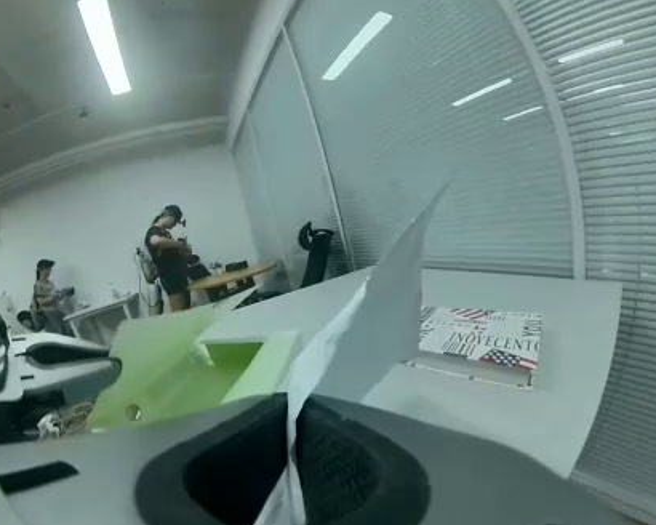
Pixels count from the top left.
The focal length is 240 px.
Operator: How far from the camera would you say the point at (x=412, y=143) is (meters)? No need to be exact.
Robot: 0.9 m
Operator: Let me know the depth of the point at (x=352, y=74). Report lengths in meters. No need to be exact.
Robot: 1.0 m
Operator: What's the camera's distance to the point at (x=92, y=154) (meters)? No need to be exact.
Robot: 2.0 m
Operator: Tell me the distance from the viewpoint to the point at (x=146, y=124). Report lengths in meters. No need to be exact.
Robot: 2.5 m
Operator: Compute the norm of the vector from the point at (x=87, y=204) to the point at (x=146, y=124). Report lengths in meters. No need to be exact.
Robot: 1.4 m
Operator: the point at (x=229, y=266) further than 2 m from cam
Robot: yep
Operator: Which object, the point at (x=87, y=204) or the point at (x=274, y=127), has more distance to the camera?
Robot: the point at (x=87, y=204)
